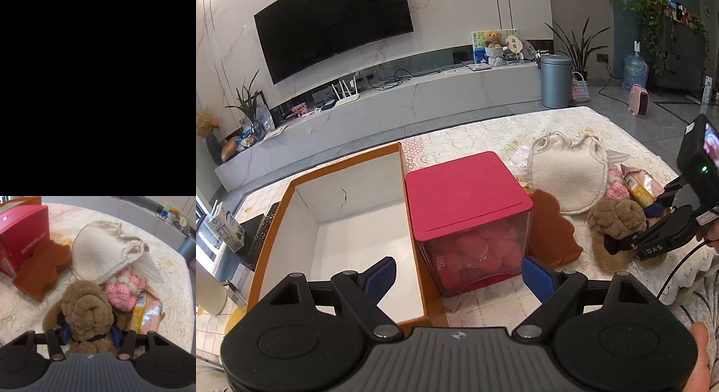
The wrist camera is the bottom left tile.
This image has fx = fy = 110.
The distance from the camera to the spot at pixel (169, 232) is 118 centimetres.
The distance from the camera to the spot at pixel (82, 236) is 21 centimetres.
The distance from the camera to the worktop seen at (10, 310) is 17 centimetres.
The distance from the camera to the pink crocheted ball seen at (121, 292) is 18 centimetres.
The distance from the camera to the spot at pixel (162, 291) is 26 centimetres.
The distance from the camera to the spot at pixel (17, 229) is 12 centimetres.
